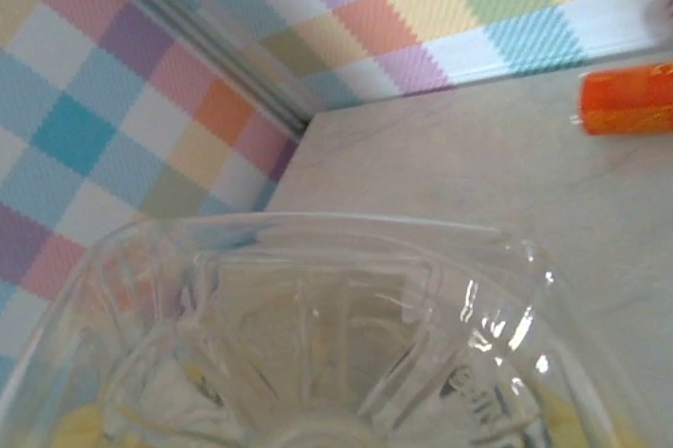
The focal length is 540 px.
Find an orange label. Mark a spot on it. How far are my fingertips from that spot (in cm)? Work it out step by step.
Where the fingertips would meet: at (319, 429), depth ≈ 9.3 cm
Orange label: at (634, 100), depth ≈ 44.2 cm
Ahead = object depth - fingertip depth = 44.2 - 9.3 = 34.9 cm
Right of the fingertips ≈ 26.8 cm
Down from the fingertips ≈ -14.2 cm
Straight-line distance = sqrt(ahead^2 + right^2 + down^2) = sqrt(34.9^2 + 26.8^2 + (-14.2)^2) = 46.2 cm
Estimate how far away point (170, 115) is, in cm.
84.0
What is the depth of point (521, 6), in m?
0.547
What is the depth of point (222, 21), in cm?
81.3
